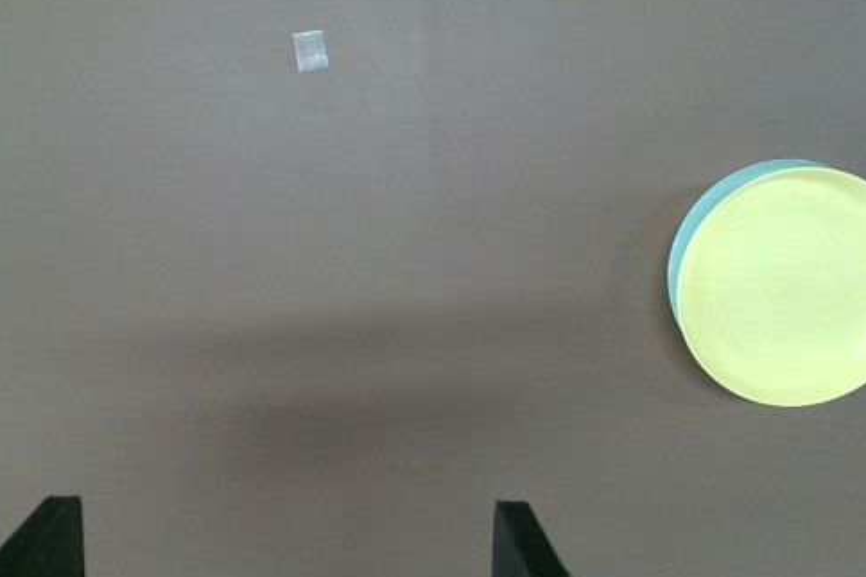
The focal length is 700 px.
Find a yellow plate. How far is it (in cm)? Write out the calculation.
Position in the image: (788, 298)
Edge pixels: (788, 171), (788, 405)
Size in pixels = 405 - 171 = 234 px
True size ≈ 18.9 cm
Depth = focal length × true size / size in pixels = 700 × 18.9 / 234 = 56.5 cm
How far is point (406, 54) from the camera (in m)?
0.543
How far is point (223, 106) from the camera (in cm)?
55.1
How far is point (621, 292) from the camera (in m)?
0.563
